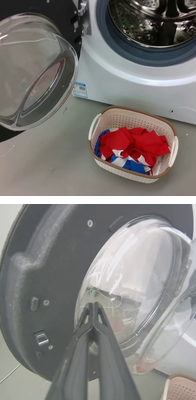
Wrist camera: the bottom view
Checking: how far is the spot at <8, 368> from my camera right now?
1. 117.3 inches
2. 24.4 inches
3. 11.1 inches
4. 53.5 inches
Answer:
2. 24.4 inches
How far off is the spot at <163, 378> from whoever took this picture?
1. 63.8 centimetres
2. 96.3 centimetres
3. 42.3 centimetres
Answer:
1. 63.8 centimetres
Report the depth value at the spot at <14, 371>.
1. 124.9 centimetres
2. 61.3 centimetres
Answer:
2. 61.3 centimetres
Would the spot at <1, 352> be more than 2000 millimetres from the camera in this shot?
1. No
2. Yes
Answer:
1. No
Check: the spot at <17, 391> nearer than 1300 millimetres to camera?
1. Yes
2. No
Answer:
1. Yes
